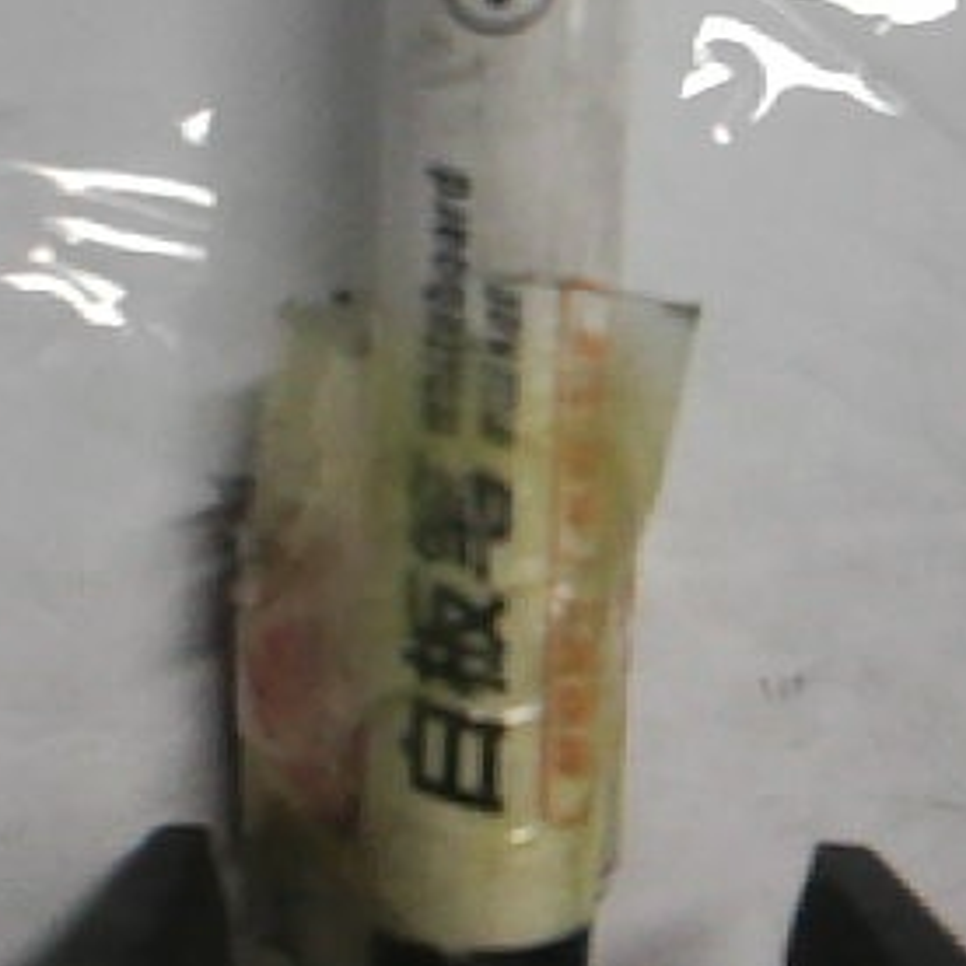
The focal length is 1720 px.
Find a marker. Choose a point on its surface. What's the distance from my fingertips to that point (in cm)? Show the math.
Where the fingertips would meet: pixel (499, 963), depth: about 11.6 cm
Marker: pixel (523, 383), depth: about 9.9 cm
Ahead = object depth - fingertip depth = 9.9 - 11.6 = -1.7 cm
Right of the fingertips: about 0.1 cm
Down from the fingertips: about -3.8 cm
Total distance = sqrt(ahead^2 + right^2 + down^2) = sqrt((-1.7)^2 + 0.1^2 + (-3.8)^2) = 4.2 cm
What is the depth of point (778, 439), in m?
0.135
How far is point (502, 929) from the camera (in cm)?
10.4
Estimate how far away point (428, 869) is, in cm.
10.4
